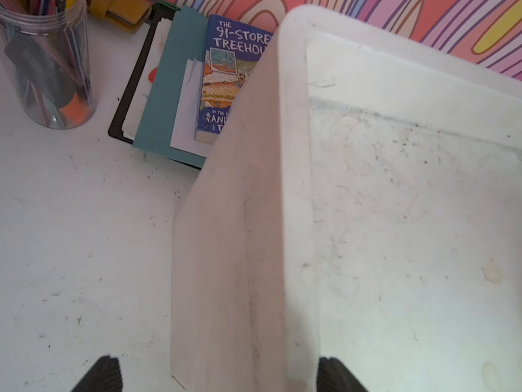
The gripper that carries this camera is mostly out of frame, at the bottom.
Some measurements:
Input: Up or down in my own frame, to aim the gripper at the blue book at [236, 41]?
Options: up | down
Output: up
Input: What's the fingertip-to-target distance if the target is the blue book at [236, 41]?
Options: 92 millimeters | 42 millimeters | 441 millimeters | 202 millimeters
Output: 441 millimeters
